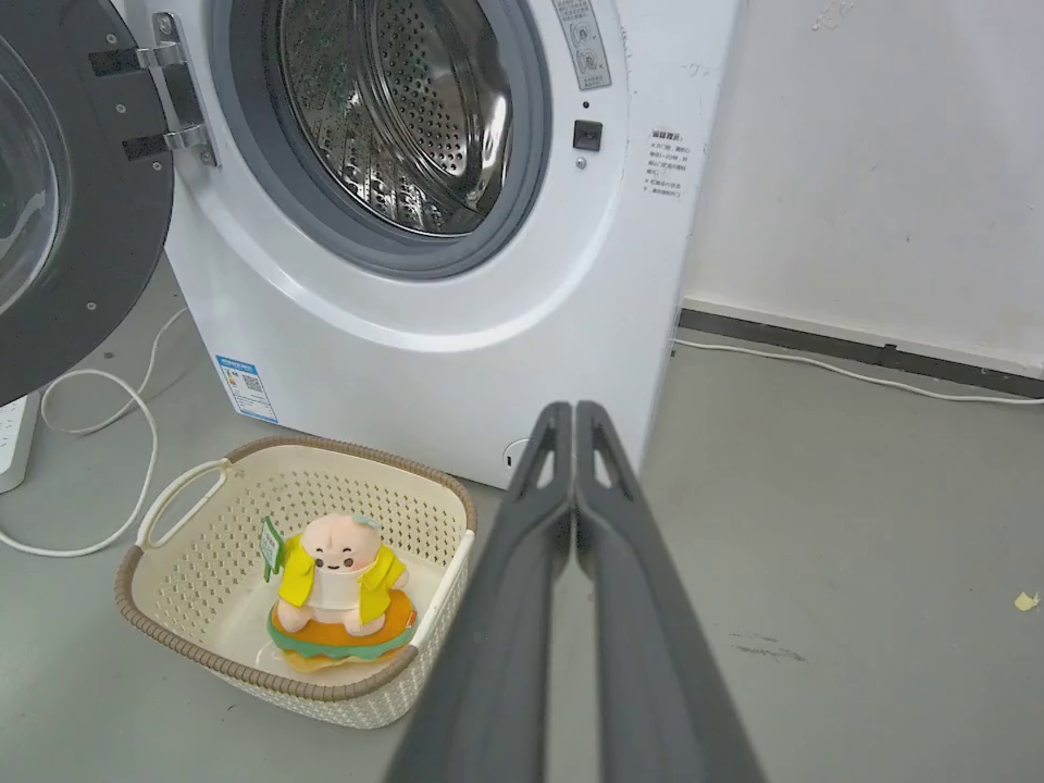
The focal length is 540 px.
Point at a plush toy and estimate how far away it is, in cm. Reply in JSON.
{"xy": [343, 610], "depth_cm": 50.6}
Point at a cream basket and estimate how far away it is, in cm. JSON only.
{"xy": [194, 594], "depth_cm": 53.8}
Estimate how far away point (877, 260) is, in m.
0.902
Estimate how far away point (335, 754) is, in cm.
49.2
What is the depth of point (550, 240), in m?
0.491
